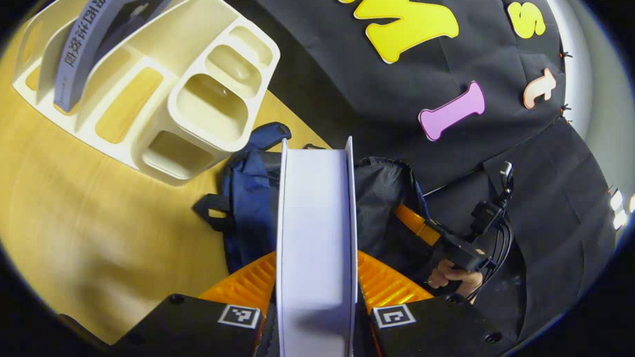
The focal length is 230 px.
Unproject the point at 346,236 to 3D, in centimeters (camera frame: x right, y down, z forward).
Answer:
(1.5, 3.4, 10.9)

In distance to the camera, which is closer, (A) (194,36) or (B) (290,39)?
(A) (194,36)

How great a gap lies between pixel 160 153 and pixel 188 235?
13.2cm

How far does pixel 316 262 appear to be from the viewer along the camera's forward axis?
0.104m

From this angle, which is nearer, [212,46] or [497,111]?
[212,46]

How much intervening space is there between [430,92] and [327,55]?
0.368 metres

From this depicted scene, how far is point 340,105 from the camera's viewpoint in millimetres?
637

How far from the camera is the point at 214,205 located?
30.1 centimetres

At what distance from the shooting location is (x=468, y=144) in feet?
2.462

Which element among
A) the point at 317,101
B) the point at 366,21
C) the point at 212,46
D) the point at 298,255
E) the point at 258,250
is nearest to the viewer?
the point at 298,255

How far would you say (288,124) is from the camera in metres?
0.606

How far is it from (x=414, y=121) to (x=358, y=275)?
72.7cm

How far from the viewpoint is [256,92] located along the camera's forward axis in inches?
9.22

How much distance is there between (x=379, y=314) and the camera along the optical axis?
6.6 cm

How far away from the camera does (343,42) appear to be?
45.5 cm

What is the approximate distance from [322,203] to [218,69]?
0.219m

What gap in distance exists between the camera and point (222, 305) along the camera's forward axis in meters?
0.068

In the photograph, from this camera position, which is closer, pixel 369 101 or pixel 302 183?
pixel 302 183

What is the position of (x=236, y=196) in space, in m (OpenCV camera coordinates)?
(-0.125, 0.034, 0.321)

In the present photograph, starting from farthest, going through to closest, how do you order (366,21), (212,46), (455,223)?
(455,223) → (366,21) → (212,46)

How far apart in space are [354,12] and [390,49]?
15.9 cm

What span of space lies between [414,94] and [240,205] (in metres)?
0.625

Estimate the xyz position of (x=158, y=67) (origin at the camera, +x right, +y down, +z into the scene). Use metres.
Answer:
(-0.278, -0.209, 0.259)
